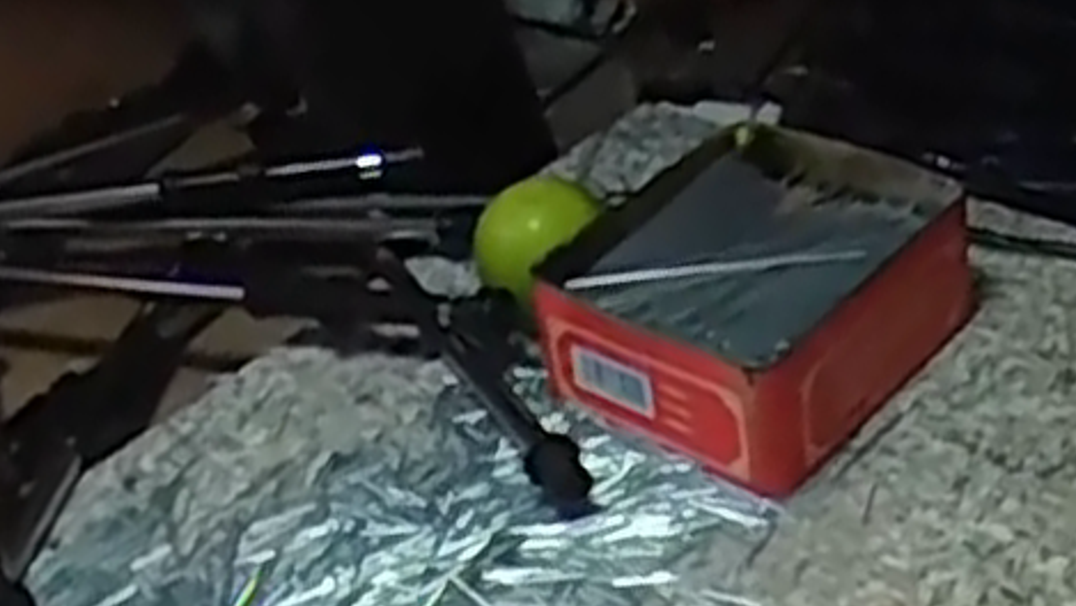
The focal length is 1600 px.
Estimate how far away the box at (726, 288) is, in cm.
52.5
